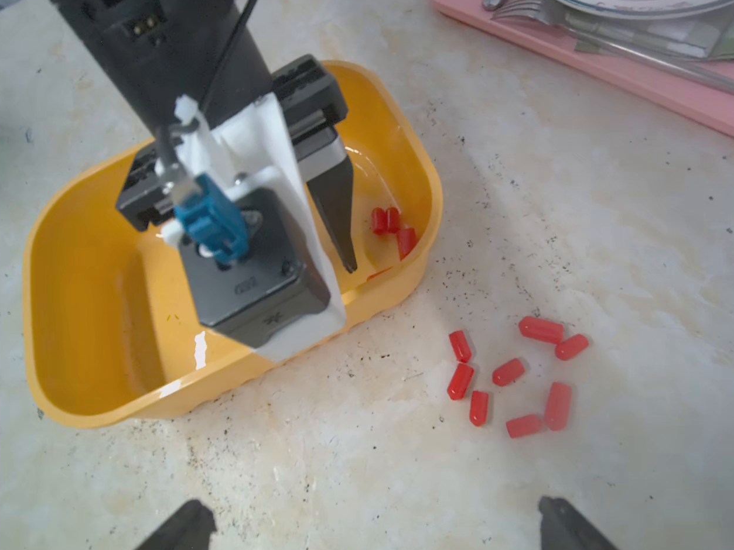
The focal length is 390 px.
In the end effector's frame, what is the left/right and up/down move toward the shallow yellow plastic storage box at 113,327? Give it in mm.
185 mm to the left, 62 mm down.

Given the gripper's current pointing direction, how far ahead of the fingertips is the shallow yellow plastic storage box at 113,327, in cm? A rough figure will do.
17 cm.

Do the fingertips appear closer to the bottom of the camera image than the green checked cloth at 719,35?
Yes.

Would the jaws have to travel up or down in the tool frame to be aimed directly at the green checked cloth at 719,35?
Up.

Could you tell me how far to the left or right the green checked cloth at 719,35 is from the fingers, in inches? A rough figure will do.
9 in to the right.

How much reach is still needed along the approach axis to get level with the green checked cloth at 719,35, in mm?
255 mm.

